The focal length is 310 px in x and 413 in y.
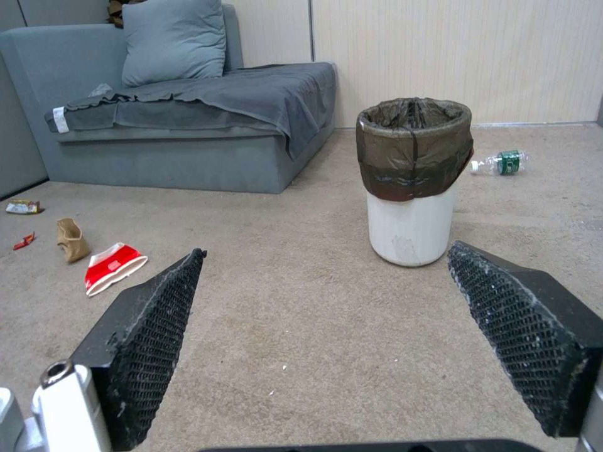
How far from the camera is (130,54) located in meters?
1.731

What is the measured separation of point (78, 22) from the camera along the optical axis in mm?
1739

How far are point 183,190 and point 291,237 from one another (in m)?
0.655

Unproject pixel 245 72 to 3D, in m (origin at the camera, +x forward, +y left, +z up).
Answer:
(1.596, 0.279, 0.611)

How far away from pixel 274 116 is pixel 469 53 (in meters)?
1.052

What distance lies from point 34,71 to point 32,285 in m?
1.017

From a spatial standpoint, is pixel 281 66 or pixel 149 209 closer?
pixel 149 209

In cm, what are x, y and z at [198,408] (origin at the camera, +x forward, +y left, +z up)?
(50.7, 16.6, -22.1)

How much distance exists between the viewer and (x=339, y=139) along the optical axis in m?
1.664

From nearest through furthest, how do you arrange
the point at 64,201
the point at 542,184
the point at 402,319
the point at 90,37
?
the point at 402,319 → the point at 542,184 → the point at 64,201 → the point at 90,37

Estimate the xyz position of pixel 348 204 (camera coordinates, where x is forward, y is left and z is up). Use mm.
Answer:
(1057, -165, 65)

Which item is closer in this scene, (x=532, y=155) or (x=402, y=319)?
(x=402, y=319)

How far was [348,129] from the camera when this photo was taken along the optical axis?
1.798 metres

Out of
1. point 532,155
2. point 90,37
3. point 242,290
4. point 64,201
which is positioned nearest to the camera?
point 242,290

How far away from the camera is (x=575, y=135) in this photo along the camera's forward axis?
1.312 metres

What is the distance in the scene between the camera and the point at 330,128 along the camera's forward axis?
171.0cm

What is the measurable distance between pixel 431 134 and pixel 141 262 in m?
0.797

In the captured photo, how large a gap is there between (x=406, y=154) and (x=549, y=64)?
1251 millimetres

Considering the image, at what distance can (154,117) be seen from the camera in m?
1.247

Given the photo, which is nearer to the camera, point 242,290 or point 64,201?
point 242,290

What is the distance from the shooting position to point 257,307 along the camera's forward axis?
70.1 centimetres

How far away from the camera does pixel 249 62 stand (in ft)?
6.137

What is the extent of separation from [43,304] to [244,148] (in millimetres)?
702
